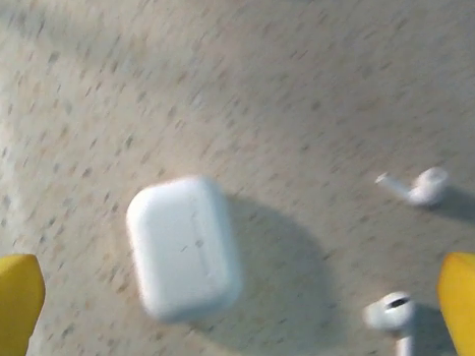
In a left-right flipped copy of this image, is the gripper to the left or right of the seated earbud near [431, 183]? Right
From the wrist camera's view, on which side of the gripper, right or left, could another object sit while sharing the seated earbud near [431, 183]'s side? Right
